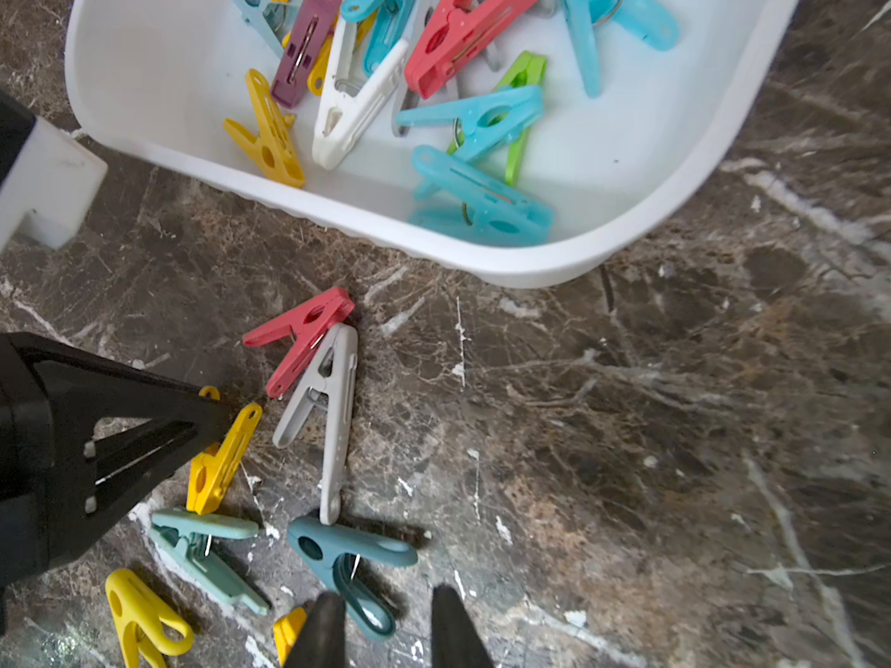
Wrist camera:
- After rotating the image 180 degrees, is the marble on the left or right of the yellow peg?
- Left.
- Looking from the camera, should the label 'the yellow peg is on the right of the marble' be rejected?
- Yes.
